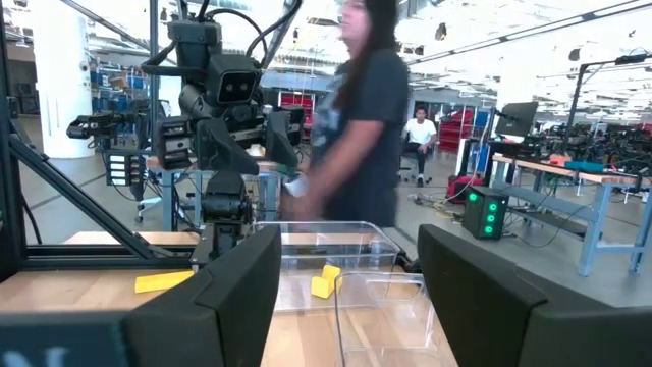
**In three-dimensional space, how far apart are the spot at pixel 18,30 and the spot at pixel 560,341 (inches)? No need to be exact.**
I'd say 241 in.

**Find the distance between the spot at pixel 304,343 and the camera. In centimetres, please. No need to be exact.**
It's about 44 cm away.

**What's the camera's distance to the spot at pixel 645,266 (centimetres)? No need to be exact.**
286 cm, roughly.

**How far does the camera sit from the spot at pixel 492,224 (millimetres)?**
Roughly 3216 mm.

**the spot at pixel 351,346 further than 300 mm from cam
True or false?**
True.

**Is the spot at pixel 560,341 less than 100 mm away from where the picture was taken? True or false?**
True.

